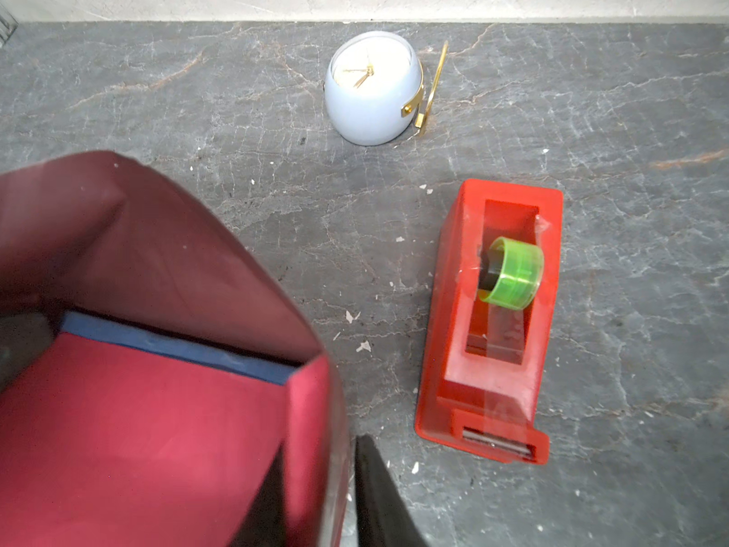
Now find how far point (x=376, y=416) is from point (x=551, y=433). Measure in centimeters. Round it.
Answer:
They're about 11 centimeters apart.
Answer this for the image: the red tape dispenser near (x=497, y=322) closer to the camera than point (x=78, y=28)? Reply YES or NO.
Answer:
YES
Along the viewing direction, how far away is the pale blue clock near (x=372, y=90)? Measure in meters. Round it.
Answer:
Looks like 0.26 meters.
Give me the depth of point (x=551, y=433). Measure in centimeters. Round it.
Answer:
Looks like 22 centimeters.
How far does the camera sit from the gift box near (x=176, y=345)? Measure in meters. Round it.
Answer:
Close to 0.11 meters.
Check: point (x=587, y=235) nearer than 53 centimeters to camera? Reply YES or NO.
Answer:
YES
